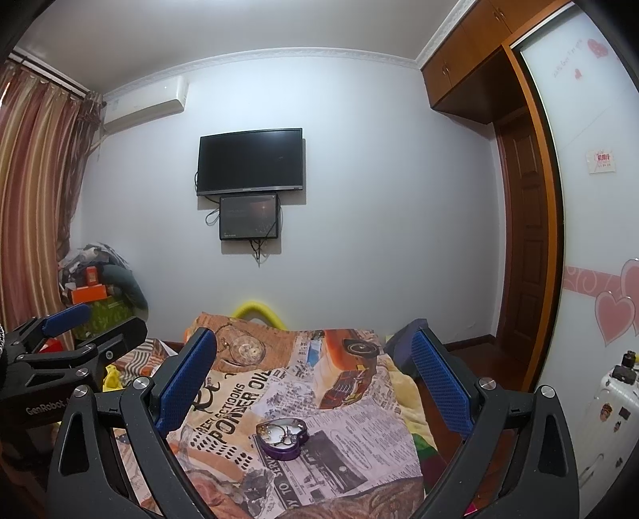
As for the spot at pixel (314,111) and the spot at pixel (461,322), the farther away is the spot at pixel (461,322).
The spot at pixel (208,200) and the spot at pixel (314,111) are 3.2 feet apart.
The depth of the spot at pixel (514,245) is 4.9 feet.
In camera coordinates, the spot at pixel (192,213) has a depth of 5.1 feet.
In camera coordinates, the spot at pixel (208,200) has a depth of 5.1 feet.
